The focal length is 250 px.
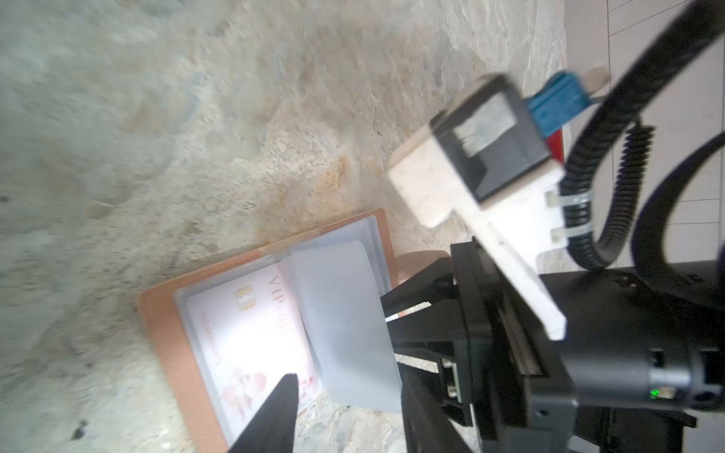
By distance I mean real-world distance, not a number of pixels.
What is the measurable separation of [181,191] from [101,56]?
0.057 metres

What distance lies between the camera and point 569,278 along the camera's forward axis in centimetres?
11.8

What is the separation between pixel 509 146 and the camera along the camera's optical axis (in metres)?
0.080

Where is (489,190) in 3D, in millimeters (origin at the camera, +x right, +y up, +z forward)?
(46, 15, 85)

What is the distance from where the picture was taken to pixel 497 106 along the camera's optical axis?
77 mm

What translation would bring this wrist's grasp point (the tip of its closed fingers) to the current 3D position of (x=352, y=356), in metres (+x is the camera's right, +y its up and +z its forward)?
(0.002, -0.011, 0.046)

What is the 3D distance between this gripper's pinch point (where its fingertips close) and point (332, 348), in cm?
5.8

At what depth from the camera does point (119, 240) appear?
0.109m

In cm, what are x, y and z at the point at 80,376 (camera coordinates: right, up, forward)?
(-11.0, -5.2, 10.2)

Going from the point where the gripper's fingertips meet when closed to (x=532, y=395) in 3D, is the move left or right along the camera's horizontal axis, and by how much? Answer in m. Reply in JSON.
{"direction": "right", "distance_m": 0.060}

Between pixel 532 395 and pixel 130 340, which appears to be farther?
pixel 130 340

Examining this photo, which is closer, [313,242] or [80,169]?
[80,169]

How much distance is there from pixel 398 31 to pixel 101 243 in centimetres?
23.8

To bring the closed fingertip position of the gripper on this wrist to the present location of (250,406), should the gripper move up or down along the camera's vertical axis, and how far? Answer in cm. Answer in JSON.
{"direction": "down", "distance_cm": 3.8}

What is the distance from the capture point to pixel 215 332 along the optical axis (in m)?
0.131

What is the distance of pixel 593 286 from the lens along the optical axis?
11.1 cm

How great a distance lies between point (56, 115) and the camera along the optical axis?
9.7 cm

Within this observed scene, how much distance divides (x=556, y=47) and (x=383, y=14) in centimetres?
42.4

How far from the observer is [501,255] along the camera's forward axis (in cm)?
9.0

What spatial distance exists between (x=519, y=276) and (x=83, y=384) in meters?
0.176

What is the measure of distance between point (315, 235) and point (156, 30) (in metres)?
0.119

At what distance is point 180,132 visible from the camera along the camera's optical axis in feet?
0.397

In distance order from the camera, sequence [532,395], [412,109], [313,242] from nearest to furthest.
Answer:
[532,395] → [313,242] → [412,109]

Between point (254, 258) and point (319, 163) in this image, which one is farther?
point (319, 163)

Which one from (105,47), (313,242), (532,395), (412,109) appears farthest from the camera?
(412,109)

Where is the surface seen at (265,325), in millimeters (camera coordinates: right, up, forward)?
(-49, -48, 146)

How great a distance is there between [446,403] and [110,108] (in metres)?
0.201
